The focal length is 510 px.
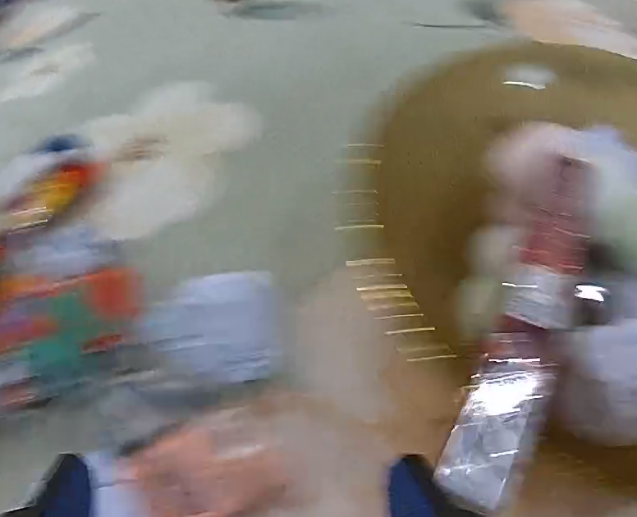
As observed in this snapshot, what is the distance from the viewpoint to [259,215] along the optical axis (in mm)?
305

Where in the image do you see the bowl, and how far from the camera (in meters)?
(403, 208), 0.224 meters

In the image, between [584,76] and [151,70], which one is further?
[151,70]

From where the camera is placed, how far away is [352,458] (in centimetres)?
20.3

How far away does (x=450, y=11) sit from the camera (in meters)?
0.474

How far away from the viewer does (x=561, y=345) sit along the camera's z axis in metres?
0.161

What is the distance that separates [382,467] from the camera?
19.9cm

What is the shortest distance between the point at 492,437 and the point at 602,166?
0.472 feet

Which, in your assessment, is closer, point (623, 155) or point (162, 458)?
point (162, 458)

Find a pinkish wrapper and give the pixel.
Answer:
(221, 487)

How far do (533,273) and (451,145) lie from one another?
10.6cm

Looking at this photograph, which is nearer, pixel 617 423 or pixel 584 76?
pixel 617 423

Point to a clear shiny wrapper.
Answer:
[492, 438]

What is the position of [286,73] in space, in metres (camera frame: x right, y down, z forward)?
(-0.023, -0.161, 0.418)

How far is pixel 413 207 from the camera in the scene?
0.230 m

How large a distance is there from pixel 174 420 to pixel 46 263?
0.114m

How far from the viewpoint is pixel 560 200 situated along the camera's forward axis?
18.4cm

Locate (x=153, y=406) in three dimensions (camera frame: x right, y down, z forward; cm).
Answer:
(-7.6, 6.9, 21.9)

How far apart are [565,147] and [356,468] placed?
182mm

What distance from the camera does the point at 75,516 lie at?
0.269 feet
